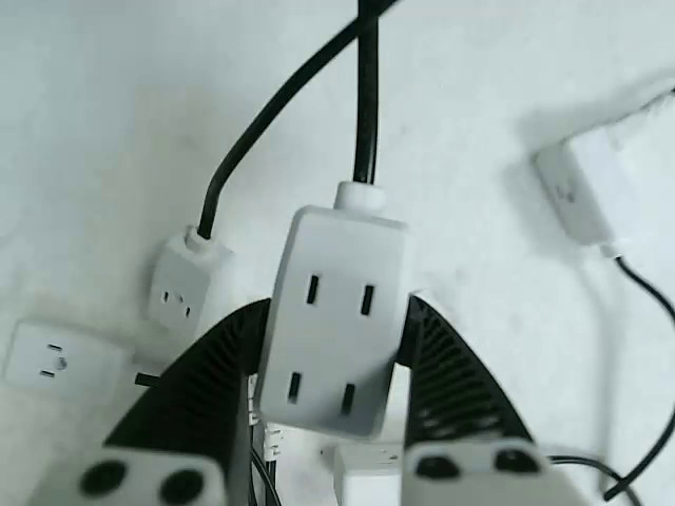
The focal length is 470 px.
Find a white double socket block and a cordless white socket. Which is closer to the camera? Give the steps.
White double socket block: at (332, 315), depth ≈ 11.5 cm
Cordless white socket: at (46, 357), depth ≈ 21.3 cm
Depths: 11.5 < 21.3
Answer: white double socket block
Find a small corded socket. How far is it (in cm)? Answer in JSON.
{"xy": [186, 286], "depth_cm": 21.4}
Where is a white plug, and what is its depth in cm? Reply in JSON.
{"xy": [577, 189], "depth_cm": 21.2}
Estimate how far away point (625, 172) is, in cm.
21.0
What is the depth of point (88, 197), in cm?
23.5
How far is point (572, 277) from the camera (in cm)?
23.2
